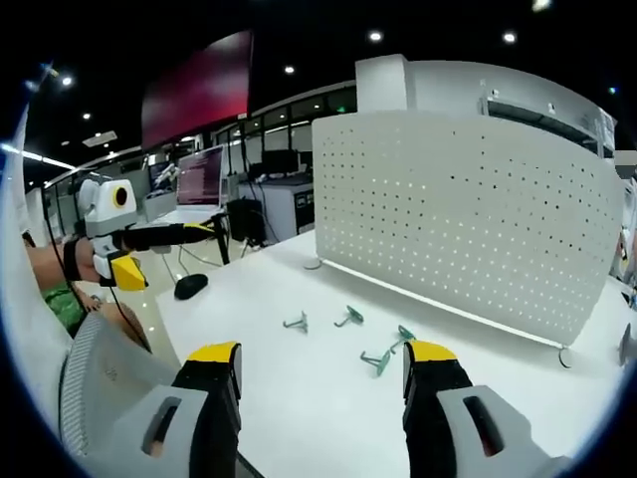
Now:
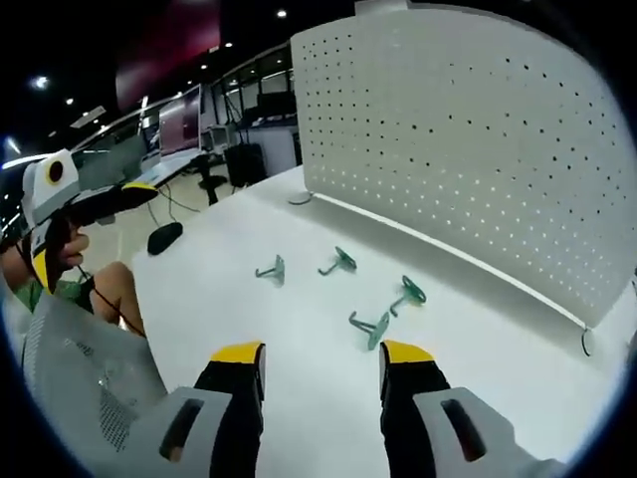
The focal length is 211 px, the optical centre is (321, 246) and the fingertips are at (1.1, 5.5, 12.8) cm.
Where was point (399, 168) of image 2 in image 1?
[398, 243]
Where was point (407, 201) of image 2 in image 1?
[402, 268]
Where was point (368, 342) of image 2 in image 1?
[376, 370]
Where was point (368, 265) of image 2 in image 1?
[373, 319]
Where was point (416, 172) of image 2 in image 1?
[411, 247]
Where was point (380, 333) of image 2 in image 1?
[385, 364]
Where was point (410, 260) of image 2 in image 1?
[406, 314]
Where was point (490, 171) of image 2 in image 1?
[476, 246]
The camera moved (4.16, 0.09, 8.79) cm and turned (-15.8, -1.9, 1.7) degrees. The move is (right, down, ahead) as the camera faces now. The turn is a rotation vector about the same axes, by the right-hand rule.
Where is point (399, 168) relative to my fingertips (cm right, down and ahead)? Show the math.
In image 1: (398, 243)
Lens distortion: too large to triangulate
Depth ≈ 29.4 cm
Right of the camera ≈ 12.0 cm
Down from the camera ≈ -11.9 cm
Offset = (right, down, depth) − fingertips = (12.0, -11.9, 29.4) − (1.1, 5.5, 12.8) = (10.9, -17.4, 16.6) cm
Is that point where the fingertips would close? no
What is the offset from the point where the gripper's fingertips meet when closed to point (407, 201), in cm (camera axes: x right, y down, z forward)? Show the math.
In image 1: (402, 268)
Lens distortion: small
Without the rotation = (402, 268) rotated by (15.8, 1.9, -1.7) degrees = (411, 207)
Shift in y = 207 − 201 = 6 px, too small to triangulate
Depth ≈ 31.6 cm
Right of the camera ≈ 13.9 cm
Down from the camera ≈ -7.2 cm
Offset = (right, down, depth) − fingertips = (13.9, -7.2, 31.6) − (1.1, 5.5, 12.8) = (12.8, -12.7, 18.8) cm
Is that point where the fingertips would close? no
